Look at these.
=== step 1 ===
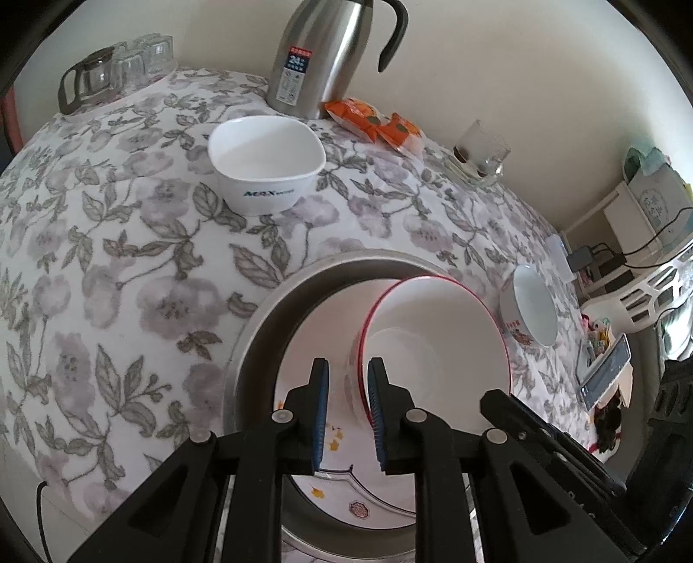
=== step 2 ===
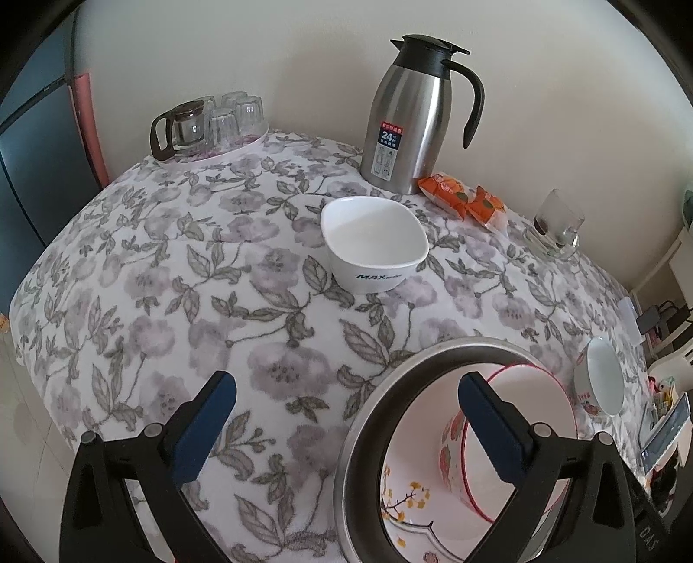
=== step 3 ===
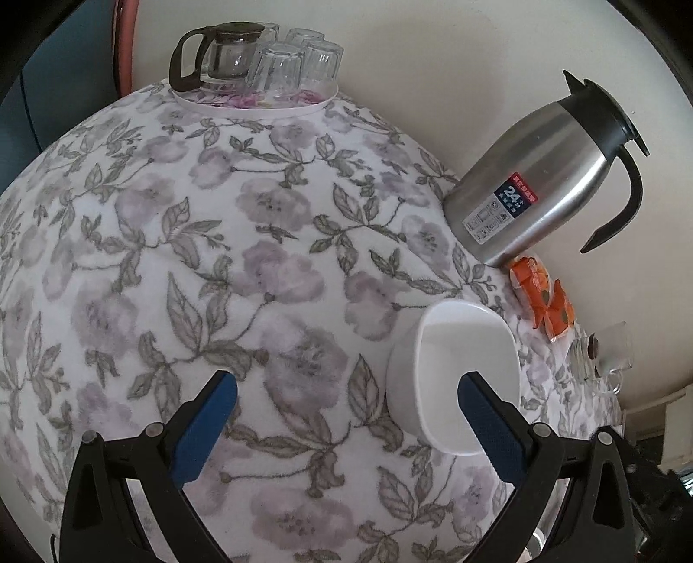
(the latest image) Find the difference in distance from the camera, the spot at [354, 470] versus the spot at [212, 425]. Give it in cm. Depth difference is 8.5cm.
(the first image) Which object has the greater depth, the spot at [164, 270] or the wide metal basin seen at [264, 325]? The spot at [164, 270] is deeper.
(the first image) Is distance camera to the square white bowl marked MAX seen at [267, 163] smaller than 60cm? Yes
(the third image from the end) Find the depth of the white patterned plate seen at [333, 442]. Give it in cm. About 15.8cm.
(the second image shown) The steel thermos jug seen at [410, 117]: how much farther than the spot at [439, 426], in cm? 14.1cm.
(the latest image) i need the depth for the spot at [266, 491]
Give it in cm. The spot at [266, 491] sits about 14.3cm away.
